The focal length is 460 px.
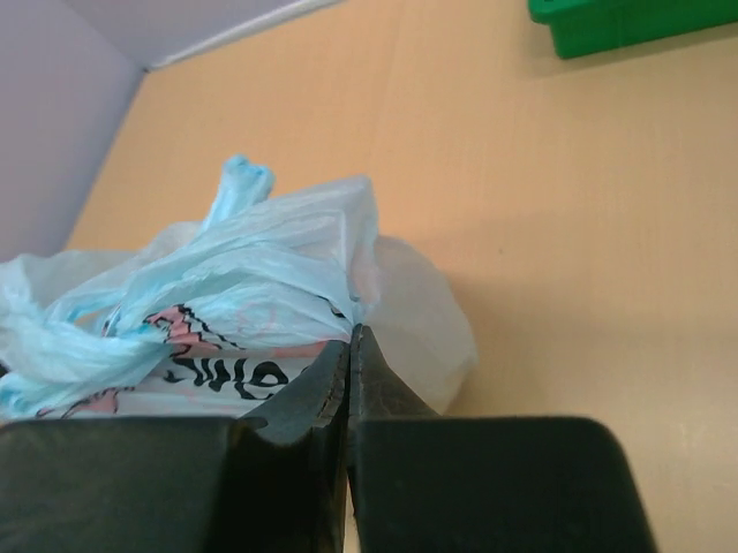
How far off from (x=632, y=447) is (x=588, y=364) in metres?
0.051

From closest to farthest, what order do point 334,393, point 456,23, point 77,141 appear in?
point 334,393
point 456,23
point 77,141

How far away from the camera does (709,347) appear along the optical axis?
9.94 inches

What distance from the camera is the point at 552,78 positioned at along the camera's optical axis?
0.378 m

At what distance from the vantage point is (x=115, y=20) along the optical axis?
2.328 feet

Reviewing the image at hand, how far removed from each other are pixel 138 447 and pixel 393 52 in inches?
20.82

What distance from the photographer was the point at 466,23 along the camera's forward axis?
1.497ft

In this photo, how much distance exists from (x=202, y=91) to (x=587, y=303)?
0.613 meters

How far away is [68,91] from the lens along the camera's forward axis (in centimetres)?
72.9

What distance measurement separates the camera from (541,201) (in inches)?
13.29

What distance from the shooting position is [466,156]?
15.24 inches

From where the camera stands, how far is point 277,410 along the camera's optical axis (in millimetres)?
82

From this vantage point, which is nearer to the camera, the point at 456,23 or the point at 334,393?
the point at 334,393

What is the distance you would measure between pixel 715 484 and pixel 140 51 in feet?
3.019

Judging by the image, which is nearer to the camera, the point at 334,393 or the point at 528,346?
the point at 334,393

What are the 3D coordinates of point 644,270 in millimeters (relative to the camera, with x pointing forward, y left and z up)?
(285, -172, 6)

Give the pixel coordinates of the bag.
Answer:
[232, 289]

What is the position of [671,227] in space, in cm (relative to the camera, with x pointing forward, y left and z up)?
(28.7, -19.1, 3.3)
